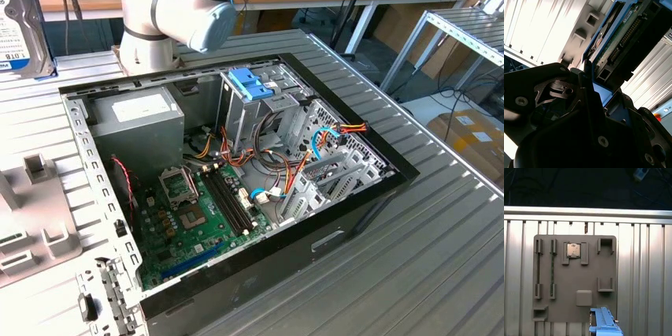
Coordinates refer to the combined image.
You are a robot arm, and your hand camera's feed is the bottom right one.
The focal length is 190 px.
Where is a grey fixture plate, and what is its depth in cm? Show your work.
Position in the image: (567, 291)
Edge pixels: (574, 322), (574, 235)
Size in the image = 322 − 235 = 87 px
Real size ≈ 21.8 cm
Distance = focal length × real size ÷ size in the image = 190 × 21.8 ÷ 87 = 47.6 cm
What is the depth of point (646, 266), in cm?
48.5
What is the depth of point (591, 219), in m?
0.485
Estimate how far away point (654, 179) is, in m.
1.328
